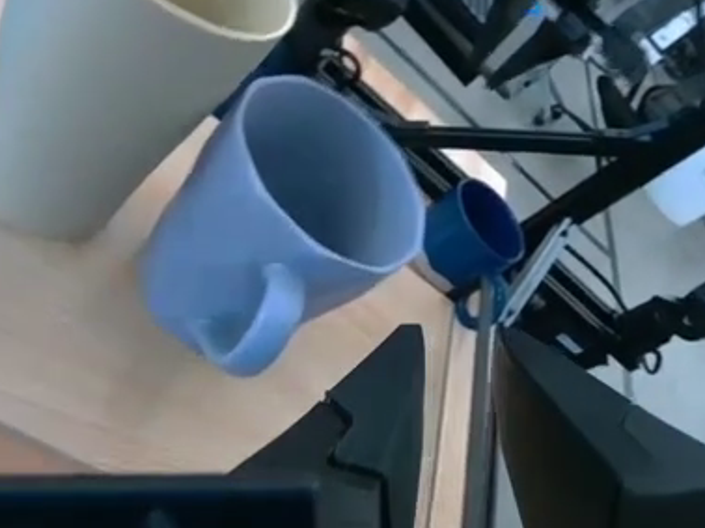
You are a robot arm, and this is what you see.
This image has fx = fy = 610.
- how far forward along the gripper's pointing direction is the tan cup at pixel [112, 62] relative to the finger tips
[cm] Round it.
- Roughly 9 cm
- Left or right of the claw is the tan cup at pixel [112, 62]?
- Left
